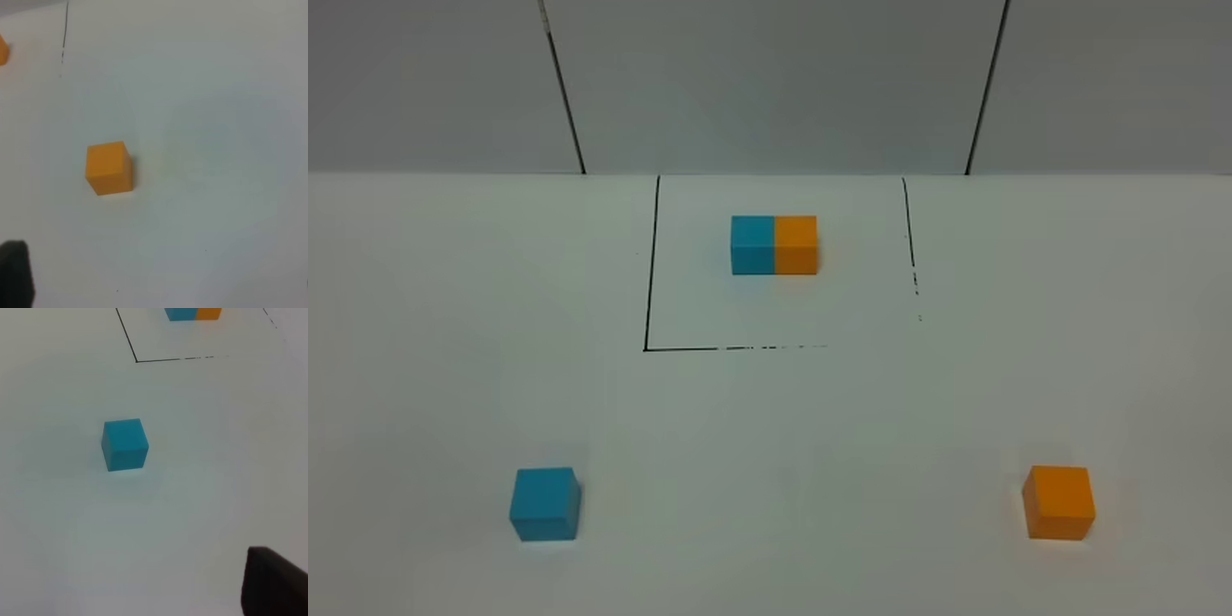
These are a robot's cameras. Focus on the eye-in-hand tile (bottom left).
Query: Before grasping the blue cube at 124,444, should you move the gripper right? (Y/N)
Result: Y
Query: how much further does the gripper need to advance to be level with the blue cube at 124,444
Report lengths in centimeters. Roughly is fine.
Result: approx. 24 cm
